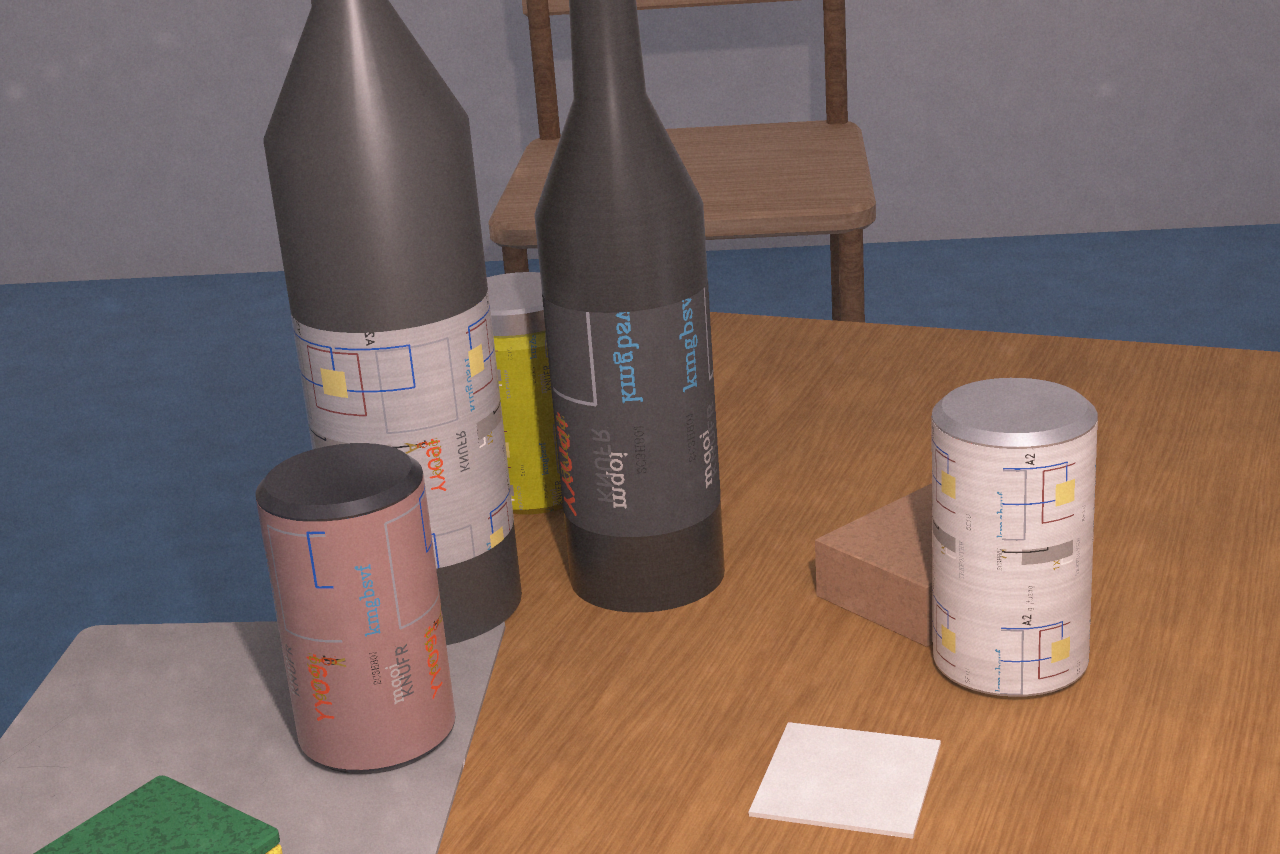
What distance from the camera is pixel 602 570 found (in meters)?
0.814

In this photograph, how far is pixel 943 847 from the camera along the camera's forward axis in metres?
0.639

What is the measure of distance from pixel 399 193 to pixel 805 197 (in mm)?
1287

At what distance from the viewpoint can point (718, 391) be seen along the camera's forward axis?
1.062m

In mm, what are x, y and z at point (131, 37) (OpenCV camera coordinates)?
(-947, -725, 3228)

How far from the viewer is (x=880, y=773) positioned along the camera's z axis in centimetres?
68.1

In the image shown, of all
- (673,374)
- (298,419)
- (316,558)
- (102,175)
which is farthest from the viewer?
(102,175)

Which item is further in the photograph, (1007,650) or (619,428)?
(619,428)

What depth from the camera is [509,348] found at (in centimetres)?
88.0

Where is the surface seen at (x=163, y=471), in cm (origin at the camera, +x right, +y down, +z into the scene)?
(-69.6, 6.5, 253.1)

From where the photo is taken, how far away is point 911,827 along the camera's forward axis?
648 millimetres

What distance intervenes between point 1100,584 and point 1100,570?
1.4cm

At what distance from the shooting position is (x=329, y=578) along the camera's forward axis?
66.6cm

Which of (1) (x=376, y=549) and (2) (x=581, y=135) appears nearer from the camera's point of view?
(1) (x=376, y=549)

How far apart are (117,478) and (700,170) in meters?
1.010

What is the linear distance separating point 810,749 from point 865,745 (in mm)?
22

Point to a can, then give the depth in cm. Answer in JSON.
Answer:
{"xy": [357, 606], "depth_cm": 67.1}

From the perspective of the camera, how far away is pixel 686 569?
81.4cm
